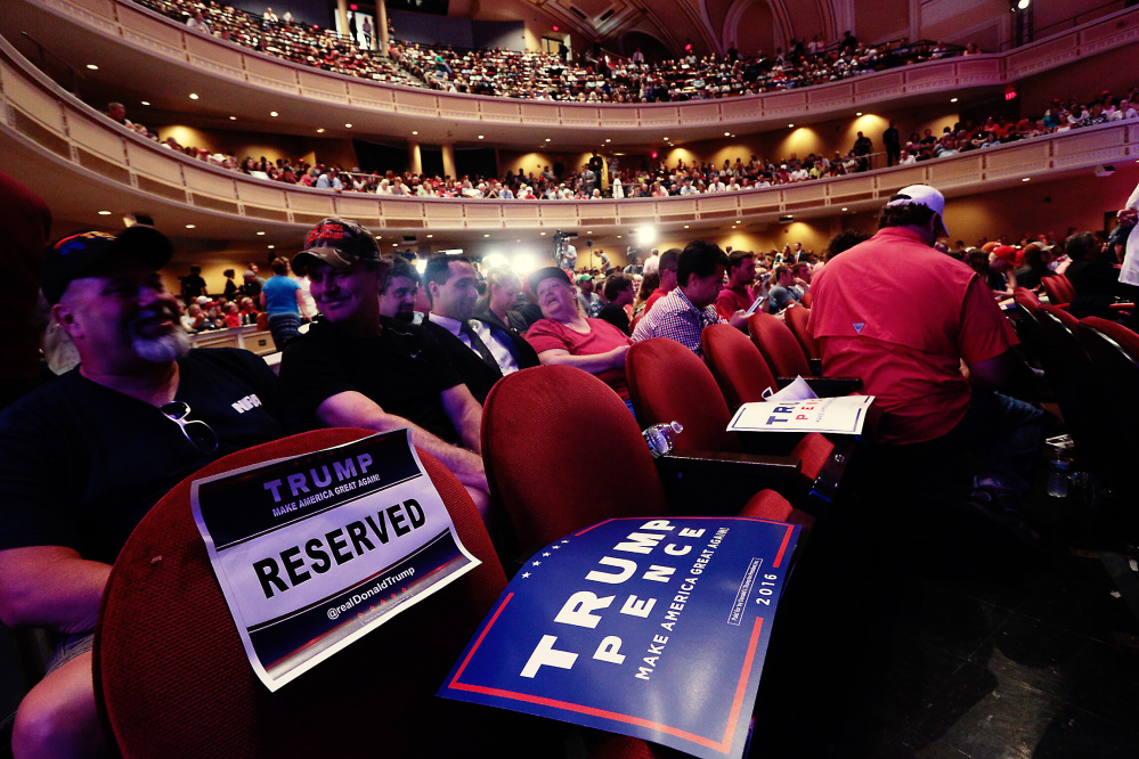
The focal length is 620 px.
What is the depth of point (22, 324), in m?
1.41
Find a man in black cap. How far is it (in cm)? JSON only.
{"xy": [376, 360], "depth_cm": 164.9}
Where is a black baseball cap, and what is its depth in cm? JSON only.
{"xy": [98, 252], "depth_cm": 114.8}
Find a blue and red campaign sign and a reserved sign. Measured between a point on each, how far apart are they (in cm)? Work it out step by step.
Blue and red campaign sign: pixel (637, 629), depth ≈ 67.5 cm
Reserved sign: pixel (325, 548), depth ≈ 68.1 cm
Offset across the image ≈ 35.3 cm
Depth offset = 68.1 - 67.5 = 0.6 cm
Straight-line distance = sqrt(offset across the image^2 + depth offset^2) = sqrt(35.3^2 + 0.6^2) = 35.3 cm
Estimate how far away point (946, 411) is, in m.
1.79
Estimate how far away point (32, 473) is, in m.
0.99
